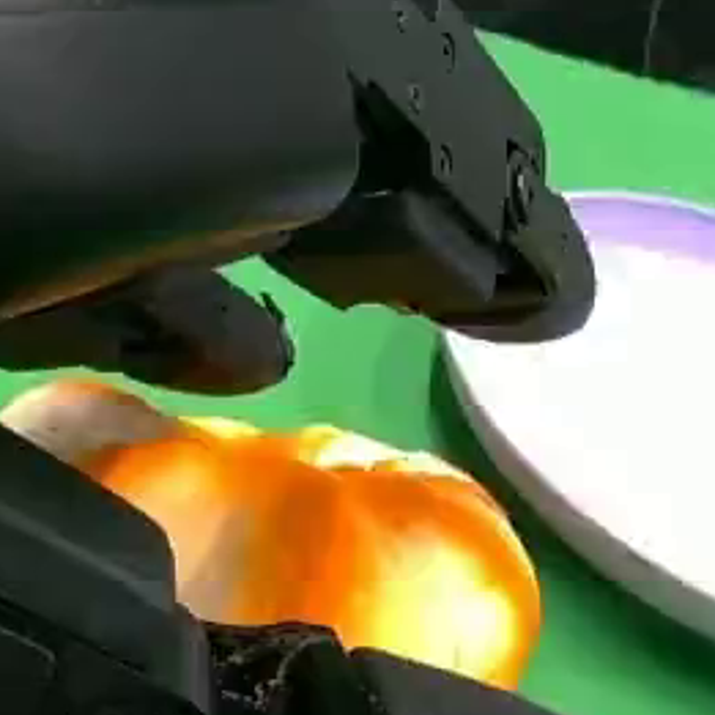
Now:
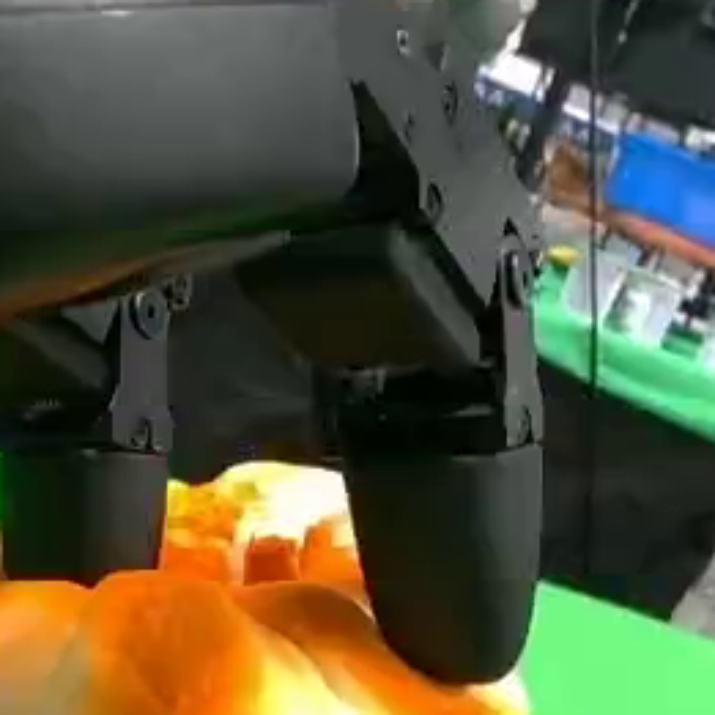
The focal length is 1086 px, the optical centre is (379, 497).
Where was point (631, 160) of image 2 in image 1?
out of view
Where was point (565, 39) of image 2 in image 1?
out of view
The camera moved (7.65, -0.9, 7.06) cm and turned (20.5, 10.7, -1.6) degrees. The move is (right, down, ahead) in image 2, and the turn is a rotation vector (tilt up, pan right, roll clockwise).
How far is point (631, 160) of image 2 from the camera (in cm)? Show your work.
Same point in image 1: out of view, so can't triangulate
Estimated depth: about 106.1 cm
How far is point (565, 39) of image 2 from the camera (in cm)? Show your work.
Same point in image 1: out of view, so can't triangulate
Estimated depth: about 239.1 cm
